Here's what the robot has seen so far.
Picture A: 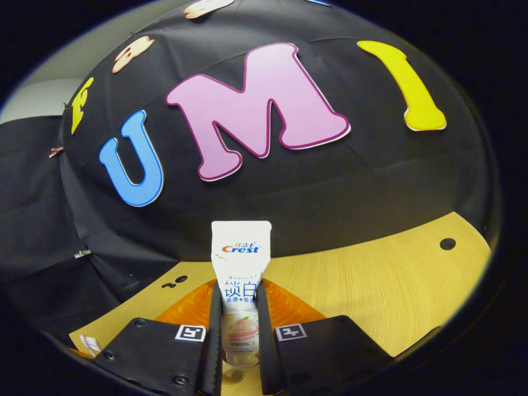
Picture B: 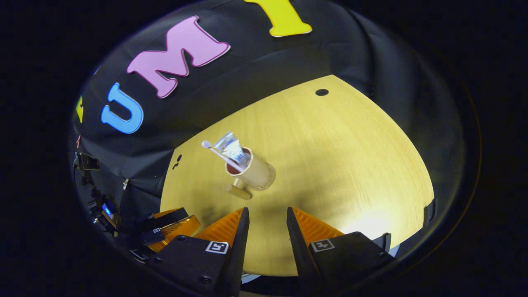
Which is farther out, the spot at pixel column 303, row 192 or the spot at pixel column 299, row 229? spot at pixel column 303, row 192
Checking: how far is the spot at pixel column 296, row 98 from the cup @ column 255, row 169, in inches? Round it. 15
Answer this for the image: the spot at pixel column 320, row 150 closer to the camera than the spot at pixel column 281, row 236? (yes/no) no
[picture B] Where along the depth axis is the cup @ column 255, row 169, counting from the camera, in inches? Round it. 12
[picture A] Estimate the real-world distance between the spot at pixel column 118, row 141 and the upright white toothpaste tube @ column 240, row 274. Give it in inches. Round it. 24
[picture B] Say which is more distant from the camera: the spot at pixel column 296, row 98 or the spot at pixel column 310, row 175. spot at pixel column 296, row 98
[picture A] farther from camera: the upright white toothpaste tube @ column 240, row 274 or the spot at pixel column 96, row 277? spot at pixel column 96, row 277
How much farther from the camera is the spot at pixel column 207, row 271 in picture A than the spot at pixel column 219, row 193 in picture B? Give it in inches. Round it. 6
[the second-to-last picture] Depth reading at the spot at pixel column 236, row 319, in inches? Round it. 3
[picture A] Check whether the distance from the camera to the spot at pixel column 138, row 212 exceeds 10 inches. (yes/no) yes
